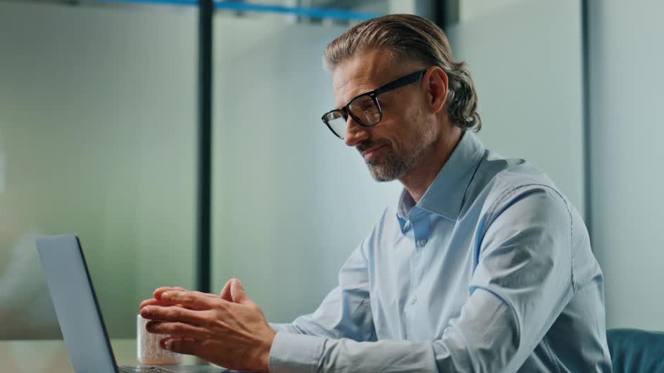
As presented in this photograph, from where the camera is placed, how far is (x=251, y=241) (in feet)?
14.4

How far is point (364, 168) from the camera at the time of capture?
15.0ft

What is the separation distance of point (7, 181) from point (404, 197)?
9.08 ft

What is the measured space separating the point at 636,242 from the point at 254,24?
209cm

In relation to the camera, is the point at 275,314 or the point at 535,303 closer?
the point at 535,303

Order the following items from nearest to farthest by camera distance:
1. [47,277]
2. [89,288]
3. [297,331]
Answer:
[89,288]
[47,277]
[297,331]

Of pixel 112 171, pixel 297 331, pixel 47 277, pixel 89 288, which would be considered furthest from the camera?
pixel 112 171

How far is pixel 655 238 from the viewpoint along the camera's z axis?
3708 mm

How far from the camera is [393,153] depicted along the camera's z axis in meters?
1.71

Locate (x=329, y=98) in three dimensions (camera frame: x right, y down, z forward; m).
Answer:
(-0.01, -0.46, 4.54)

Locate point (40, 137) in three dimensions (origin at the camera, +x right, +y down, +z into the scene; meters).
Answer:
(-1.36, -0.23, 4.06)

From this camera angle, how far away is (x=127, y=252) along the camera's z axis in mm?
4187

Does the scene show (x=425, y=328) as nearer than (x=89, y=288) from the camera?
No

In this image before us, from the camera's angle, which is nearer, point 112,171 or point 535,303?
point 535,303

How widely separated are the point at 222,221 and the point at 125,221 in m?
0.48

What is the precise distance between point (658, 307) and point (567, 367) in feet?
7.99

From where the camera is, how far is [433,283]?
1.58 m

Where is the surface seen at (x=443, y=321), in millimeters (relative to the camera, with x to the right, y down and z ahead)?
(194, 236, 1543)

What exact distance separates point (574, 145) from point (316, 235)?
134cm

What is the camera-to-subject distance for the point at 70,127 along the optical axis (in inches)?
162

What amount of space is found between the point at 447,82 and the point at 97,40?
283cm

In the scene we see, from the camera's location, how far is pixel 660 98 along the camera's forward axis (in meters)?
3.68

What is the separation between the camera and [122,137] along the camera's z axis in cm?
419
